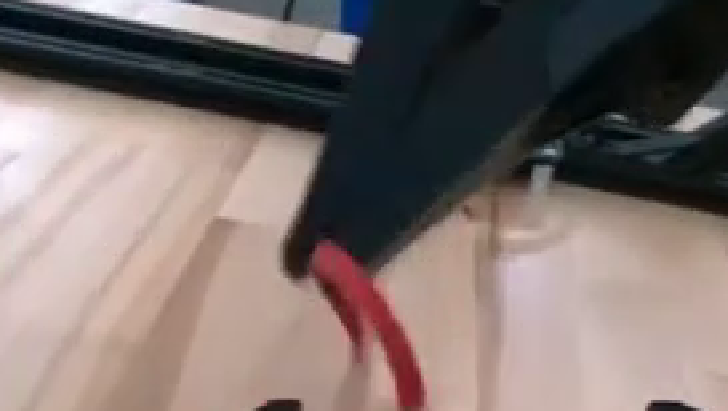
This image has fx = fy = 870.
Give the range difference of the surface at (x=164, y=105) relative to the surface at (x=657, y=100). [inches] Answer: 15.6
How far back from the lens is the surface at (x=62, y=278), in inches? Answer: 14.9
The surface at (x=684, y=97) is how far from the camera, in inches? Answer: 5.7
